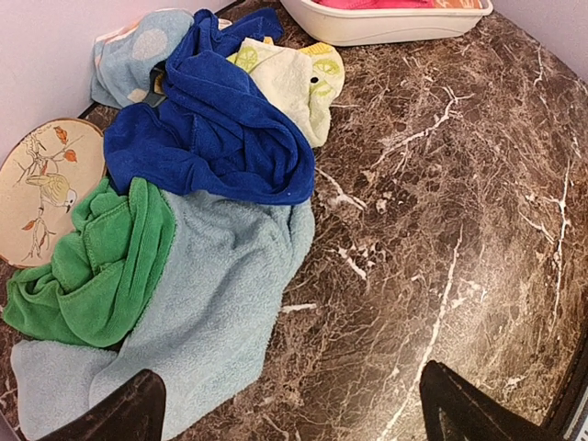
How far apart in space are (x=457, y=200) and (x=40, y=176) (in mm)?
508

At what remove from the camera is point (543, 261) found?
0.299 meters

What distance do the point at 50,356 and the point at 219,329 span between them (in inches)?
7.34

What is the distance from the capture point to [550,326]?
272 mm

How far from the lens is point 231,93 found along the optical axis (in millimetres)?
273

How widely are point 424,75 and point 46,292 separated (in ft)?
1.748

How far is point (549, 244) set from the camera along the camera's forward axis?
12.06 inches

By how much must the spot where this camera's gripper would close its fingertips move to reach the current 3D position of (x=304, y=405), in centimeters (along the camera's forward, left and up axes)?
(16.1, -1.4, -11.3)

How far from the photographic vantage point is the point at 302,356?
0.268 meters

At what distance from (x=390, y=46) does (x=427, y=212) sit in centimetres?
26.9

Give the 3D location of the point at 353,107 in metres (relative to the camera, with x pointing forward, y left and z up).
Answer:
(0.361, -0.082, 0.138)

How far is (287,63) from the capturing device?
0.332 metres

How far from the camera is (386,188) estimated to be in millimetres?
326

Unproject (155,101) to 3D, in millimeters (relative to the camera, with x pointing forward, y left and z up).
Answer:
(347, 161, 148)

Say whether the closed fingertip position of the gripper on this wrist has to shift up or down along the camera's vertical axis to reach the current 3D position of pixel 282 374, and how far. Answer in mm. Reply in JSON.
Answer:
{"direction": "down", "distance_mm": 84}

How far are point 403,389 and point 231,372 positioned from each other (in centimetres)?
16.2

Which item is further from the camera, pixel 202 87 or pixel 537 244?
pixel 537 244

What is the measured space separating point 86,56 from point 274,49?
255 mm

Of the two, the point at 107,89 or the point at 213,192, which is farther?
the point at 107,89

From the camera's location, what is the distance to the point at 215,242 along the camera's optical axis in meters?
0.294

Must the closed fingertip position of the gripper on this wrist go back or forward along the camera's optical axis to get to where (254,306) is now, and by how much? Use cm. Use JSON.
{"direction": "forward", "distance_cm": 16.5}

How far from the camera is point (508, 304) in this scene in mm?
283

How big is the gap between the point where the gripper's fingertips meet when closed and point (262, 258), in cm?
18.0

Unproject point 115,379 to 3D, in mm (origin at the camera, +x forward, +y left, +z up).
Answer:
(214, 142, -132)

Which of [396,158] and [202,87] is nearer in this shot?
[202,87]
